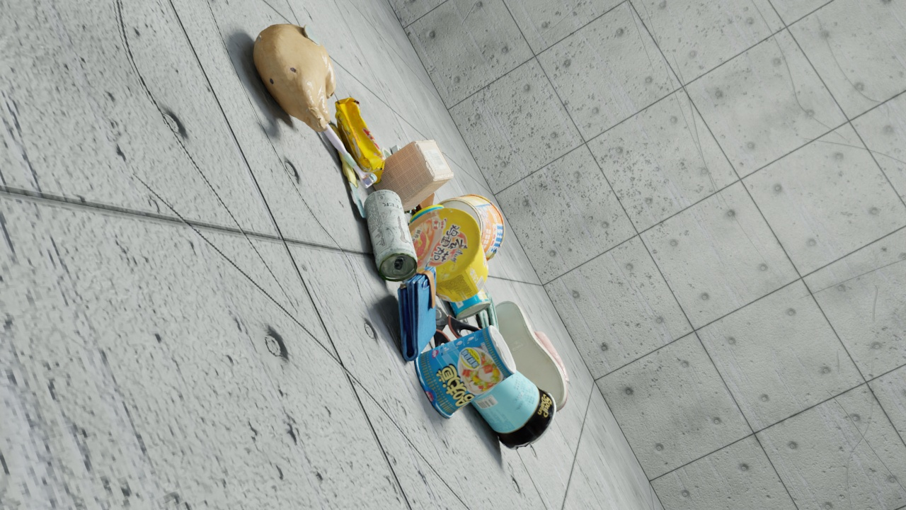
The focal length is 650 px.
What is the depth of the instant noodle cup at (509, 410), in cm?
99.9
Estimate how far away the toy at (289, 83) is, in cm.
87.7
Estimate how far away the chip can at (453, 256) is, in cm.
120.4
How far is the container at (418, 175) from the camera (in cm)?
113.4
